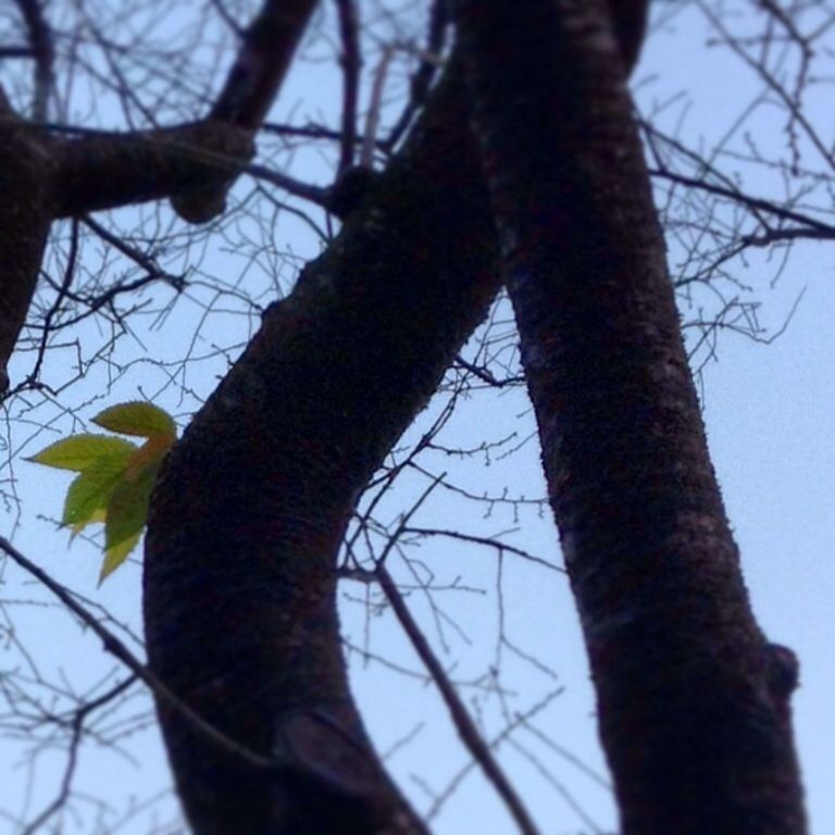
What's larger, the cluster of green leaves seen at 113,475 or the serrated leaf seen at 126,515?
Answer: cluster of green leaves
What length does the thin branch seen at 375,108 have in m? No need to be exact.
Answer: 0.1
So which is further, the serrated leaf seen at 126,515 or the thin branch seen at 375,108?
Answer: thin branch
